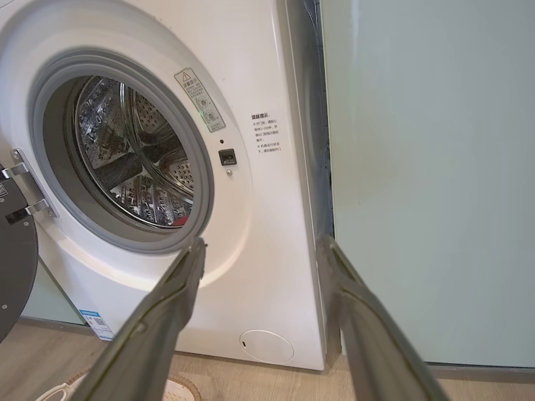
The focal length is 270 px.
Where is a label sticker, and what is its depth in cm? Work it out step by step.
Pixel: (188, 79)
Edge pixels: (182, 71), (219, 129)
Span in the image = sqrt((219 - 182)**2 + (129 - 71)**2) = 69 px
Real span ~ 8.3 cm
Depth = focal length * real span / span in the image = 270 * 8.3 / 69 = 32.5 cm
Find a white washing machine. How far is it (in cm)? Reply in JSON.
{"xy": [200, 107], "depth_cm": 35.0}
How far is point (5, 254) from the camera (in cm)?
46.0
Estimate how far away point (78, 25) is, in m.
0.333
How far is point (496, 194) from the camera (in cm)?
31.0
